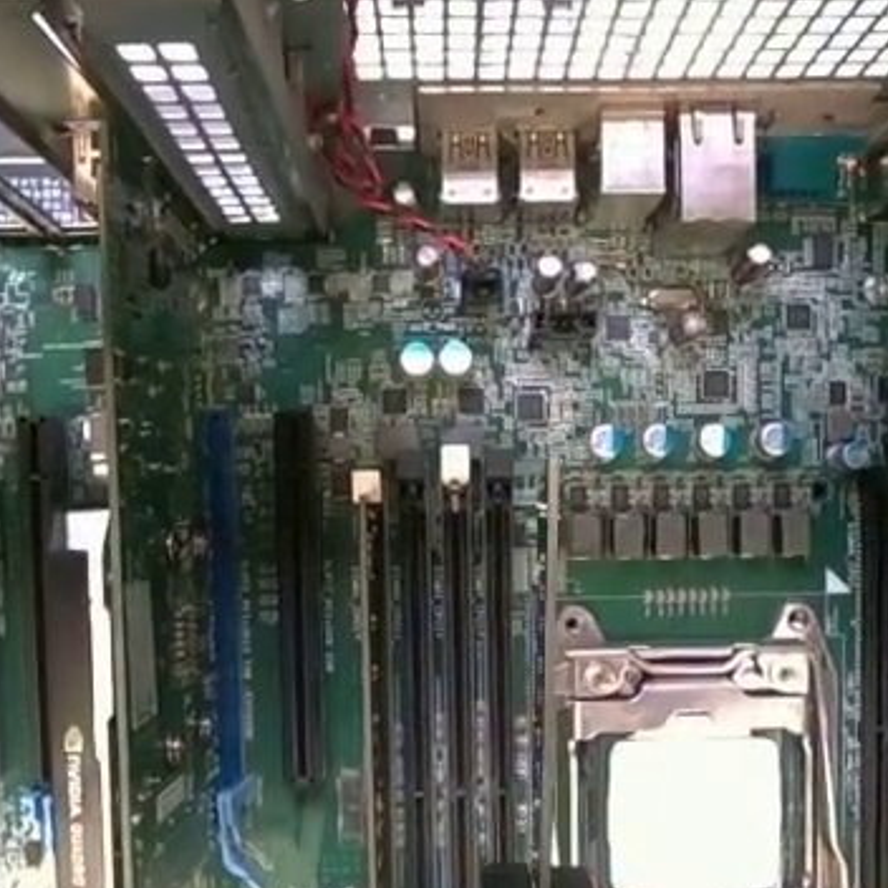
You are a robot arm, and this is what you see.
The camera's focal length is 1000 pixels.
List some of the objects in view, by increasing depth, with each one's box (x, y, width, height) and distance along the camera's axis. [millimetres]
- black ram slot: [15, 419, 53, 361]; 234 mm
- black ram slot: [484, 472, 31, 391]; 238 mm
- black ram slot: [272, 411, 53, 376]; 240 mm

